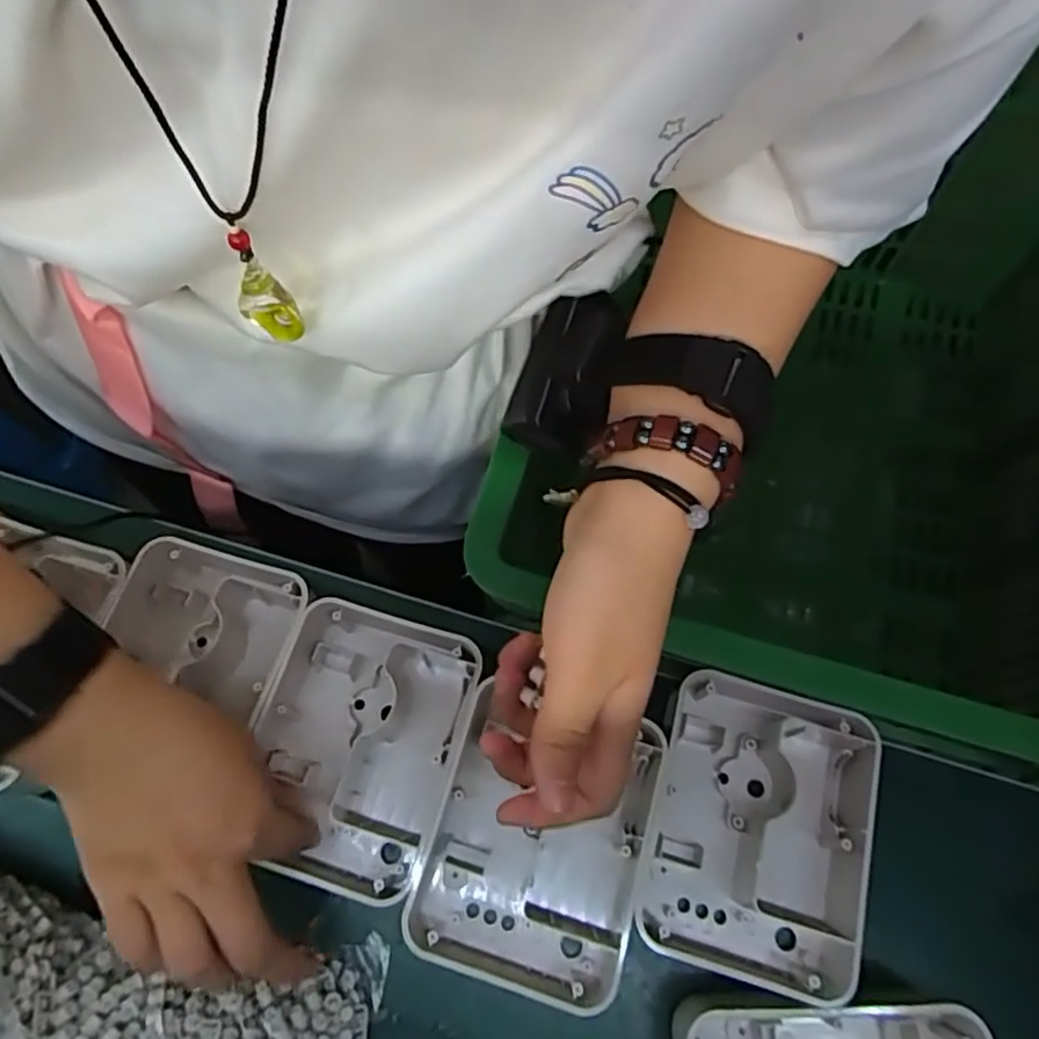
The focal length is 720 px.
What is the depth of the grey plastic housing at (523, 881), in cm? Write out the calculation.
Edge pixels: (651, 722), (574, 1014)
Physical span ≈ 14.8 cm
Span in the image = √((651 − 574)² + (1014 − 722)²) = 302 px
Depth = focal length × physical span ÷ span in the image = 720 × 14.8 ÷ 302 = 35.3 cm
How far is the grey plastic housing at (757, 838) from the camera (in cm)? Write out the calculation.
Edge pixels: (800, 696), (736, 979)
Physical span ≈ 14.4 cm
Span in the image = √((800 − 736)² + (979 − 696)²) = 290 px
Depth = focal length × physical span ÷ span in the image = 720 × 14.4 ÷ 290 = 35.8 cm
